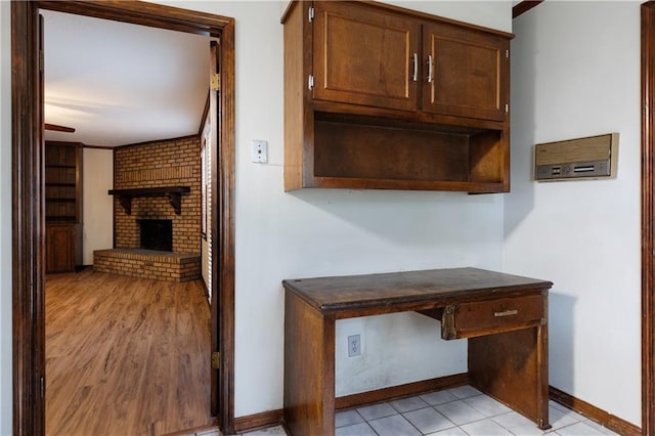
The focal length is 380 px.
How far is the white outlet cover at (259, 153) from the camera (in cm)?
191.6
